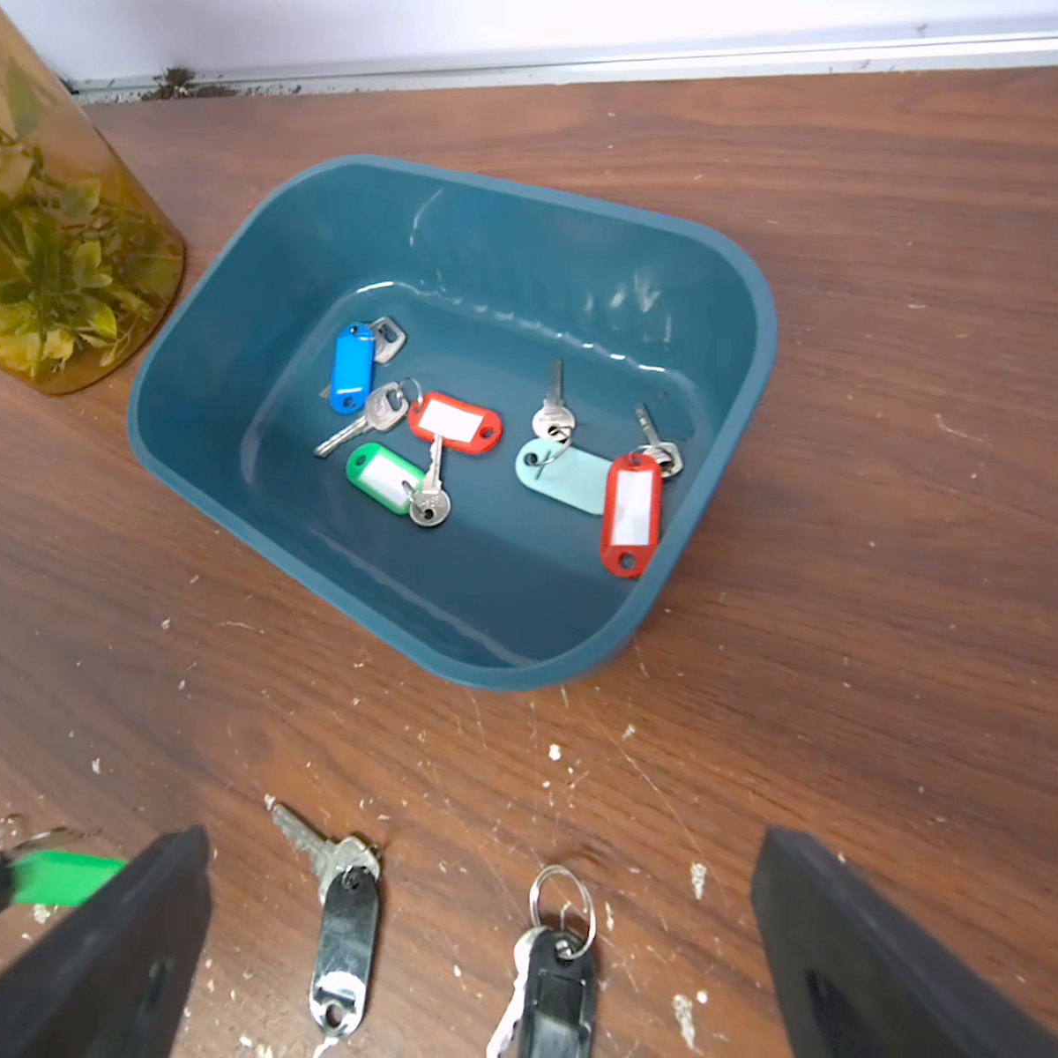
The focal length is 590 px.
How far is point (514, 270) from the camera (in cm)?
27.8
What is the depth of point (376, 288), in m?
0.329
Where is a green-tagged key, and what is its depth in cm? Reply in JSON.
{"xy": [381, 472], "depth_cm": 28.8}
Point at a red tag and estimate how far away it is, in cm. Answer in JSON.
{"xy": [634, 475], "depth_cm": 24.4}
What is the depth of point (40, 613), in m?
0.340
